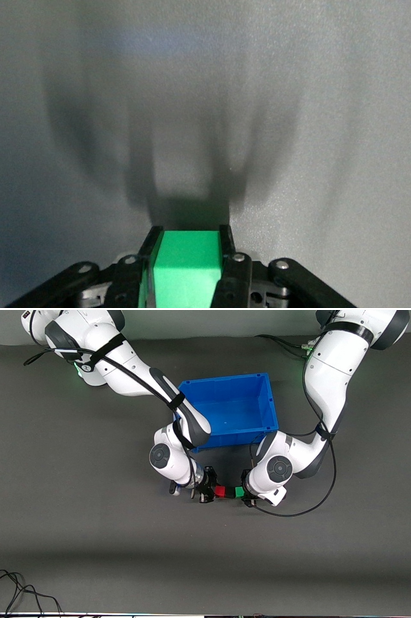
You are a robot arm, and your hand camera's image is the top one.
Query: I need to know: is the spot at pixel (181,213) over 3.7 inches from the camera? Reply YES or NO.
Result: YES.
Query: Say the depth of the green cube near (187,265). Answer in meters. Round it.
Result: 0.12 meters.
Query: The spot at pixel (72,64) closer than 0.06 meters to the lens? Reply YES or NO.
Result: NO.
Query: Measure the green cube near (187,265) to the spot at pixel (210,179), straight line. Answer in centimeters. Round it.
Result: 5 centimeters.
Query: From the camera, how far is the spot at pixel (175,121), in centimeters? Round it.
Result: 14 centimeters.
